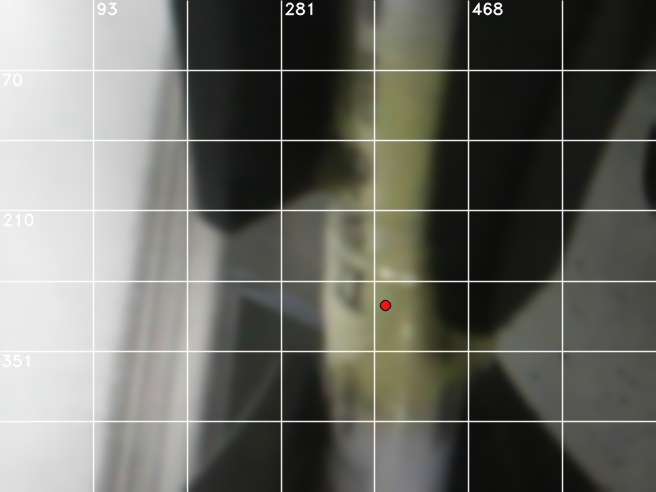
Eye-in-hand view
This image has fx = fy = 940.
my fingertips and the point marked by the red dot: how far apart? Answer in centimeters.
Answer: 3.9 cm
